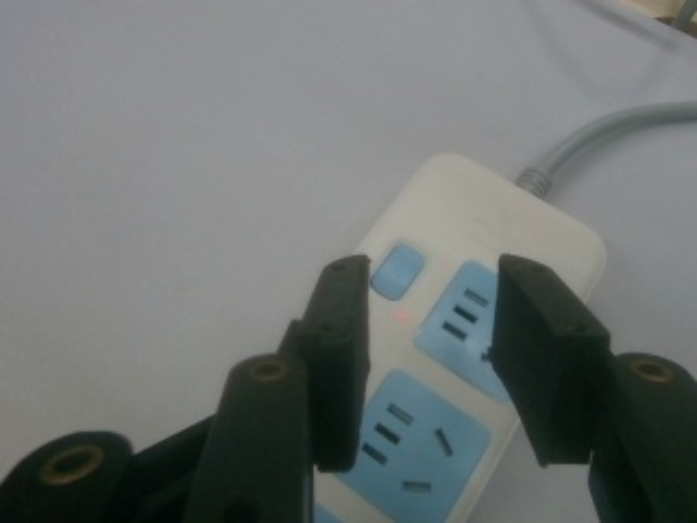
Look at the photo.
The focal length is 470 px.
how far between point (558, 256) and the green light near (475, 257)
No green light in view, so I can't say.
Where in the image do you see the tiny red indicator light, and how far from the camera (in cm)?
(401, 319), 14.4 centimetres
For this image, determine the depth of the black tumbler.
I don't see any black tumbler in this image.
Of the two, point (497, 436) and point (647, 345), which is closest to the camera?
Point (497, 436) is closer.
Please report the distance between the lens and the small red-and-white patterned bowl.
This photo doesn't show any small red-and-white patterned bowl.
